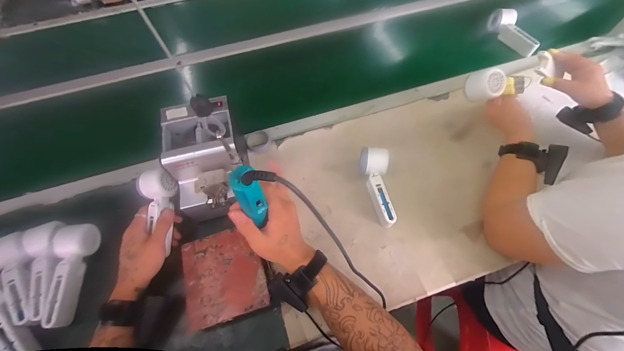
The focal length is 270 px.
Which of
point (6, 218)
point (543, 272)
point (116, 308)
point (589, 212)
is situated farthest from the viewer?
point (6, 218)

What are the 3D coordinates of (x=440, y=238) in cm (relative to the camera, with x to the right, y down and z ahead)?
(23.9, 11.8, 50.4)

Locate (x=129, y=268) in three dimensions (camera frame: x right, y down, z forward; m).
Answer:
(-0.287, 0.146, 0.426)

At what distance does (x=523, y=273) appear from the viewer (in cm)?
52.7

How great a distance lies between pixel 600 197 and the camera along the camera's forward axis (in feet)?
1.063

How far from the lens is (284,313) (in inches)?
17.95

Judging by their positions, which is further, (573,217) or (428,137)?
(428,137)

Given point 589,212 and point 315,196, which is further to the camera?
point 315,196

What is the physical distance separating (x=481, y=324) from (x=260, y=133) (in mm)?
720

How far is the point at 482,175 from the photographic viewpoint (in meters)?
0.559

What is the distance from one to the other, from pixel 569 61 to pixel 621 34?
1.288 feet

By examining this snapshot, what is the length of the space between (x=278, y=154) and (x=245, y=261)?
241 millimetres

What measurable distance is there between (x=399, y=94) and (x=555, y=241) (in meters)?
0.440

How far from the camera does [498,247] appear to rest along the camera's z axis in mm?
484

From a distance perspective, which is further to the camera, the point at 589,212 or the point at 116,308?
the point at 116,308

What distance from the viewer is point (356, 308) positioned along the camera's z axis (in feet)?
1.313

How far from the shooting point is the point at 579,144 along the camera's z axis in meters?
0.552

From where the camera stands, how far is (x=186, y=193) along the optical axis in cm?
48.0

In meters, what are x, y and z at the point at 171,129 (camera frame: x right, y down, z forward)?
(-0.246, -0.081, 0.475)

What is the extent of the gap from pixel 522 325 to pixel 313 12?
127.0cm

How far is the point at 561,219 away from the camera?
0.356m

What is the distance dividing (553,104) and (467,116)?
0.208m

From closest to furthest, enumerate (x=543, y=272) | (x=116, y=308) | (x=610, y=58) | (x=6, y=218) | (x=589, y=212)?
(x=589, y=212) < (x=116, y=308) < (x=543, y=272) < (x=6, y=218) < (x=610, y=58)
